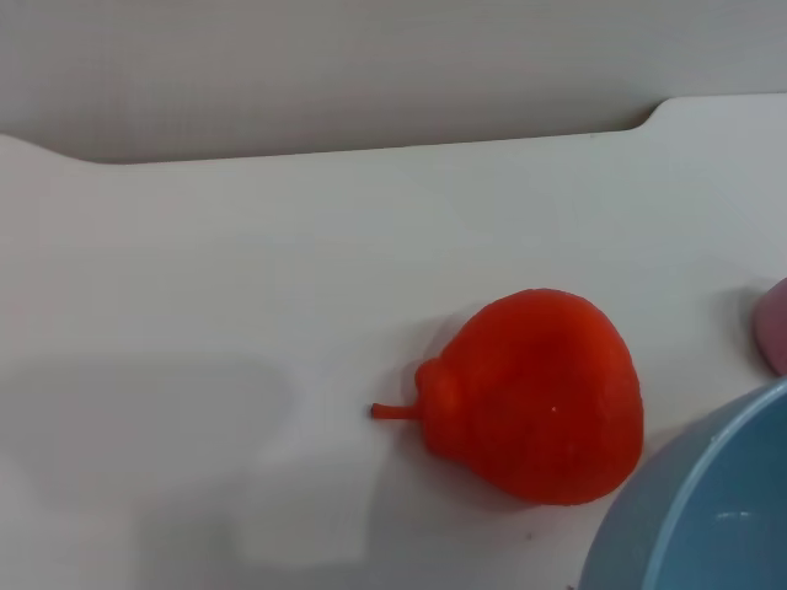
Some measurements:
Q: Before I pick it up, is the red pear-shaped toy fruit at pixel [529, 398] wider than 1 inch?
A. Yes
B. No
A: A
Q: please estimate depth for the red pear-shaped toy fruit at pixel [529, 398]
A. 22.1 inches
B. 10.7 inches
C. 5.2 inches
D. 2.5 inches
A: B
